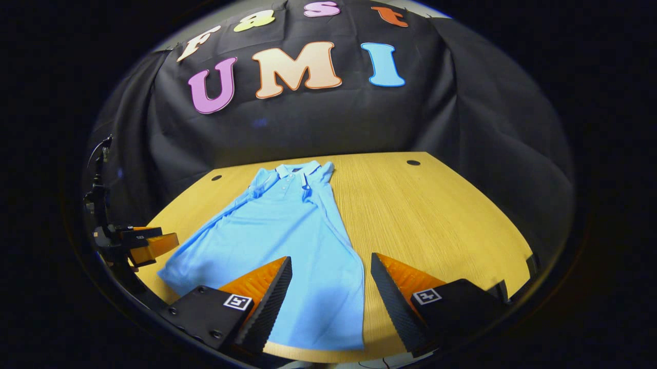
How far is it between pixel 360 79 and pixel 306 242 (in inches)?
27.19

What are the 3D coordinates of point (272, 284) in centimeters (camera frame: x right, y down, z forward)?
(-3.8, 7.4, 8.9)

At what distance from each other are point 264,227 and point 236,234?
2.87 inches

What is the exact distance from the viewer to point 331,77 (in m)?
0.519

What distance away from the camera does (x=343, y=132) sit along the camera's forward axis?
654 millimetres

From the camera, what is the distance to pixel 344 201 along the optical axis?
0.397 metres

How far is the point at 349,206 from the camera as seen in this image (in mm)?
380

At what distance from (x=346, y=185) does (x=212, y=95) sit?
0.736 m

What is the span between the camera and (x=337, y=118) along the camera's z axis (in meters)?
0.616

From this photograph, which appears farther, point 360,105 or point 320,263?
point 360,105

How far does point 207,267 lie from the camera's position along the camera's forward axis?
22.6 cm

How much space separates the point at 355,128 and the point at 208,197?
662mm

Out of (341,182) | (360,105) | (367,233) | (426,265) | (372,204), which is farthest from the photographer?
(360,105)

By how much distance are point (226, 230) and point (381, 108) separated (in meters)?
0.740

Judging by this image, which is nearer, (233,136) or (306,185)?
(306,185)

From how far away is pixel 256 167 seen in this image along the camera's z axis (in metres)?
0.677

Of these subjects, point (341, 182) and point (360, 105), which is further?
point (360, 105)

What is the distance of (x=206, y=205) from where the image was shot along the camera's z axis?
1.409 feet

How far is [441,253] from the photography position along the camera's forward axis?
0.223 meters

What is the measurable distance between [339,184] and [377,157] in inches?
10.76

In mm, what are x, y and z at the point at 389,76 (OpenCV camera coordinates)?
(262, -553, 512)

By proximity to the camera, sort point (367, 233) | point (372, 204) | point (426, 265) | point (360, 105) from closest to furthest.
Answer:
point (426, 265)
point (367, 233)
point (372, 204)
point (360, 105)

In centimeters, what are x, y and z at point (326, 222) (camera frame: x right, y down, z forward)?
(-0.5, 7.7, 32.7)
